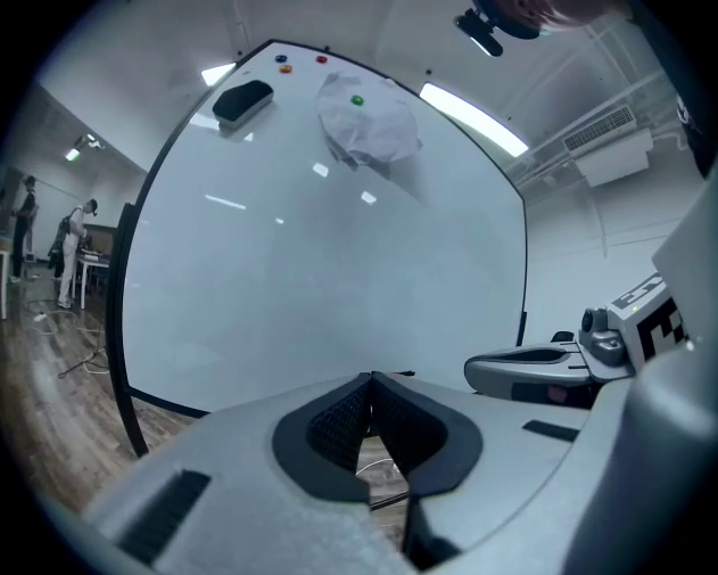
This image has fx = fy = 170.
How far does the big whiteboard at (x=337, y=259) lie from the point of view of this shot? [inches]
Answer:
11.1 inches.
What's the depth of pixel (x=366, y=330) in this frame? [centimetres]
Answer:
30.4 centimetres.
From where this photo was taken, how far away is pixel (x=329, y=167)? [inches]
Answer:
10.6 inches.
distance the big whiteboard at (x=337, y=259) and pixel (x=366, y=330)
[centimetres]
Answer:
13.7 centimetres.
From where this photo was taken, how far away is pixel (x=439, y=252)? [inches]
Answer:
14.4 inches.
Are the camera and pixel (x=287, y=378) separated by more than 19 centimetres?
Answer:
Yes.
